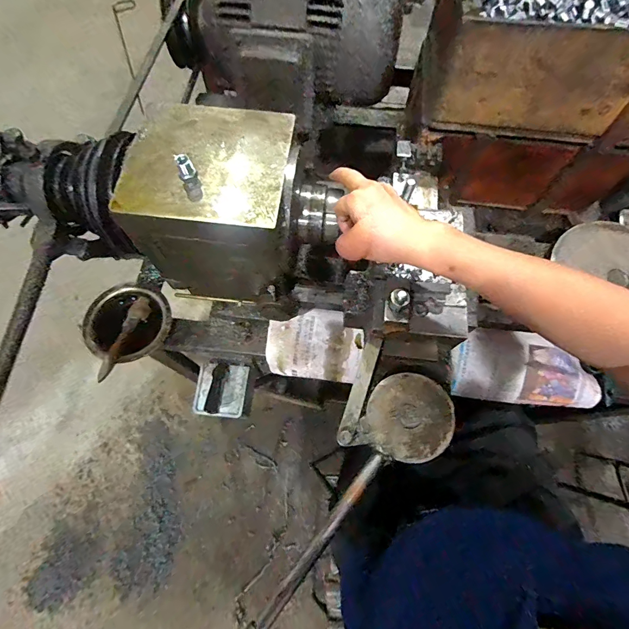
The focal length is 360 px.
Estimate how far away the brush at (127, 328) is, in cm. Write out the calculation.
Edges: (148, 298), (97, 379)
True size across the view ≈ 15.2 cm
Size in pixels = √((148 − 97)² + (379 − 298)²) = 96 px
Depth = focal length × true size / size in pixels = 360 × 15.2 / 96 = 57.0 cm
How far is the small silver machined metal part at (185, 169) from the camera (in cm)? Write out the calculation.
Edges: (181, 153), (190, 179)
True size across the view ≈ 2.8 cm
Size in pixels = √((190 − 181)² + (179 − 153)²) = 28 px
Depth = focal length × true size / size in pixels = 360 × 2.8 / 28 = 36.0 cm
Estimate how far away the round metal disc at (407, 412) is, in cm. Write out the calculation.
Edges: (359, 423), (455, 423)
True size across the view ≈ 11.1 cm
Size in pixels = 455 − 359 = 96 px
Depth = focal length × true size / size in pixels = 360 × 11.1 / 96 = 41.6 cm
